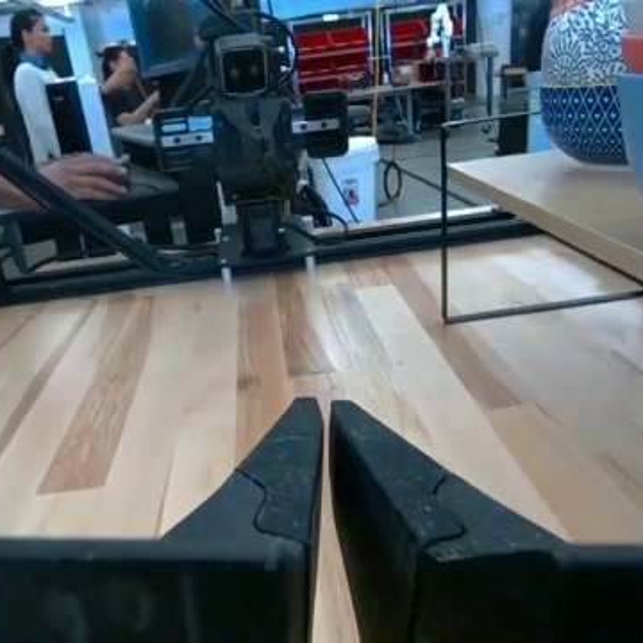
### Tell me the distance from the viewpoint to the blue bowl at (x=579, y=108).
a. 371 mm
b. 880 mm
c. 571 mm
a

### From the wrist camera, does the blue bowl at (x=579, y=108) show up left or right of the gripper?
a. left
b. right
b

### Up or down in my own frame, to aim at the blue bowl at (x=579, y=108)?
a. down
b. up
b

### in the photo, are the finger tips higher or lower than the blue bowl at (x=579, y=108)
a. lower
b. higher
a

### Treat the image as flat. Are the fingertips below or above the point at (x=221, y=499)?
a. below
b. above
b

